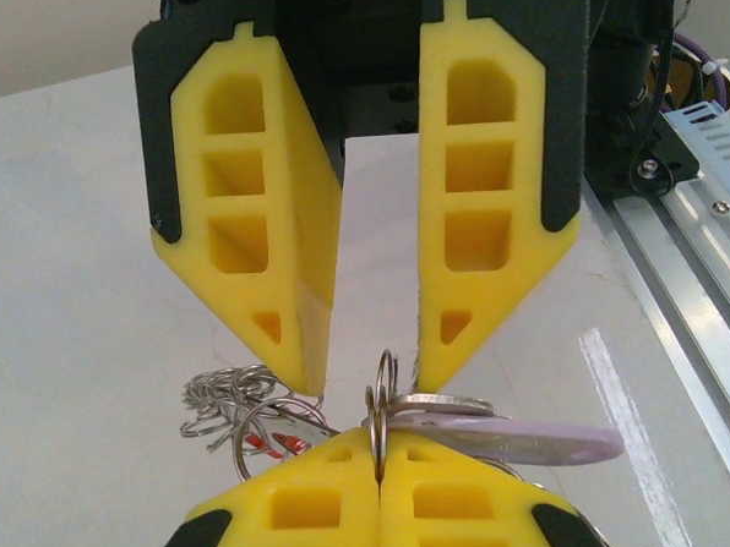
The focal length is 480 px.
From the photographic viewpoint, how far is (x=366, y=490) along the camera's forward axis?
69 millimetres

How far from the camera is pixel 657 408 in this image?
0.249 metres

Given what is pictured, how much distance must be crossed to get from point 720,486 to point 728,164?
0.224 m

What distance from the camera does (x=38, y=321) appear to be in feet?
1.195

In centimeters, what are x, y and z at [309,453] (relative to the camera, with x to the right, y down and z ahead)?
(-0.9, 3.0, 8.1)

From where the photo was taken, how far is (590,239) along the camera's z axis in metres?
0.317

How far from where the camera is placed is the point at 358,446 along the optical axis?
0.272 ft

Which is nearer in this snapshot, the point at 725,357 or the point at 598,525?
the point at 598,525

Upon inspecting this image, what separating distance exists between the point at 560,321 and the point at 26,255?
1.395 feet

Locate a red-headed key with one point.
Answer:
(290,444)

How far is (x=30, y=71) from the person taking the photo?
62.7 centimetres

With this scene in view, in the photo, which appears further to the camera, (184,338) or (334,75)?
(184,338)

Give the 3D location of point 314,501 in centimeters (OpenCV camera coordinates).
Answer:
(-0.8, 3.4, 7.2)

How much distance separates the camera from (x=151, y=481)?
0.276m

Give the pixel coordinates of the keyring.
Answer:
(379,408)

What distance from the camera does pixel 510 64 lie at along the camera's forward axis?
0.076m

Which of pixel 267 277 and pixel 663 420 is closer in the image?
pixel 267 277

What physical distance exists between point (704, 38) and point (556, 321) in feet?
1.089

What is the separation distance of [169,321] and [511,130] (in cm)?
31.5
